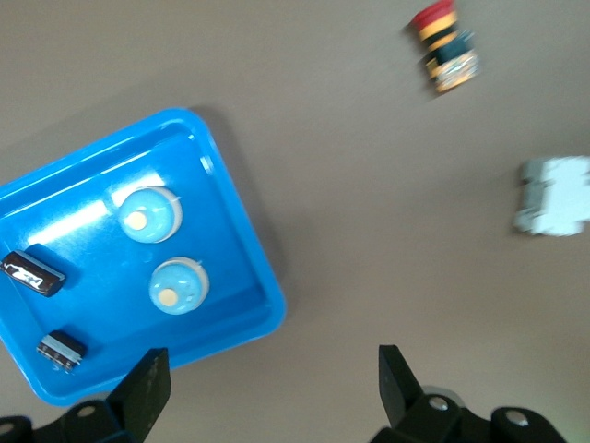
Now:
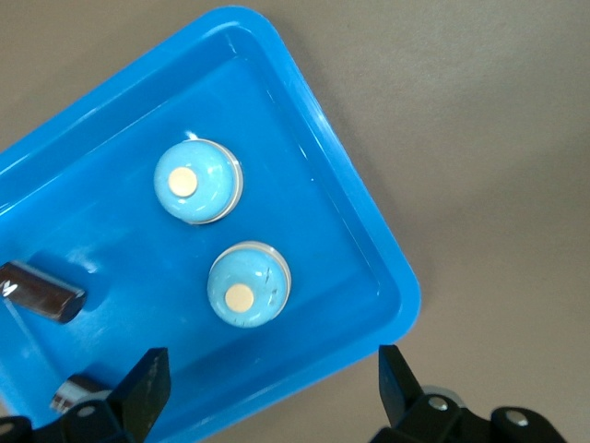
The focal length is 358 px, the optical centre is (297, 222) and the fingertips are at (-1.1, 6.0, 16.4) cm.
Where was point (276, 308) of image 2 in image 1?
[192, 305]
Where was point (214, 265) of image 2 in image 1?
[155, 272]
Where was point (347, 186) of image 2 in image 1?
[243, 234]
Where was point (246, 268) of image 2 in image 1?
[174, 279]
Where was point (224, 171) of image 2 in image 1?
[167, 211]
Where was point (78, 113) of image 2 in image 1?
[64, 165]
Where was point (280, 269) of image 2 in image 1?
[199, 280]
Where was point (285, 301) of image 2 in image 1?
[201, 300]
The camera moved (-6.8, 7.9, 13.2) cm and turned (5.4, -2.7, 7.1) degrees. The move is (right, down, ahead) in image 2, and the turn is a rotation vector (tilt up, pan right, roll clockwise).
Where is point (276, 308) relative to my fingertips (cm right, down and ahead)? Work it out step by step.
Same point in image 1: (192, 305)
Lens distortion: small
Corrected for the turn = (192, 305) rotated by (-5.4, 2.7, -7.1) degrees = (221, 352)
Parallax in x = 221 - 276 = -55 px
Pixels from centre = 221 - 297 = -76 px
Depth = (focal length * move right - pixels from centre * move ahead) / parallax = (358 * (-6.8) - (-76) * 13.2) / (-55) = (-2434.4 - (-1003.2)) / (-55) = -1431.2 / (-55) = 26.0 cm
Right of the camera = (x - centre x) * depth / focal length = (276 - 297) * 26.0 / 358 = -1.5 cm
Down from the camera = (y - centre y) * depth / focal length = (308 - 222) * 26.0 / 358 = 6.2 cm
Offset = (right, down, depth) - fingertips = (-1.5, 6.2, 26.0) - (-1.1, 6.0, 16.4) = (-0.4, 0.2, 9.6) cm
Would the fingertips close on that exact spot? no
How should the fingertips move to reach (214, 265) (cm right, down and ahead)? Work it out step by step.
Same point in image 1: (155, 272)
Lens distortion: small
Corrected for the turn = (155, 272) rotated by (-5.4, 2.7, -7.1) degrees = (181, 322)
Parallax in y = 322 - 265 = 57 px
Pixels from centre = 322 - 222 = 100 px
Depth = (focal length * move down - pixels from centre * move ahead) / parallax = (358 * 7.9 - 100 * 13.2) / 57 = (2828.2 - 1320) / 57 = 1508.2 / 57 = 26.5 cm
Right of the camera = (x - centre x) * depth / focal length = (214 - 297) * 26.5 / 358 = -6.1 cm
Down from the camera = (y - centre y) * depth / focal length = (265 - 222) * 26.5 / 358 = 3.2 cm
Offset = (right, down, depth) - fingertips = (-6.1, 3.2, 26.5) - (-1.1, 6.0, 16.4) = (-5.0, -2.8, 10.1) cm
Would the fingertips close on that exact spot? no
